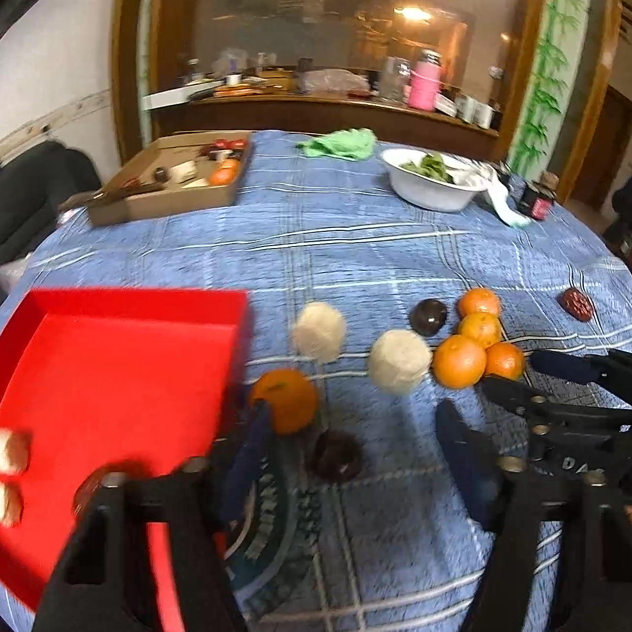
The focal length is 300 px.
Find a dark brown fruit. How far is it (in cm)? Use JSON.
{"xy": [429, 315], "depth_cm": 21.2}
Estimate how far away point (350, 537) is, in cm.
12.3
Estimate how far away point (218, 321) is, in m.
0.198
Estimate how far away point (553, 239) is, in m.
0.394
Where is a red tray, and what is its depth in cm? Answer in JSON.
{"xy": [104, 375], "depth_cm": 15.7}
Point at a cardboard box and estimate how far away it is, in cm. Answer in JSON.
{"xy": [170, 150], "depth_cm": 44.8}
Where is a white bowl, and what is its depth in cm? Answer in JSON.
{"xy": [426, 193], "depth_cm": 34.6}
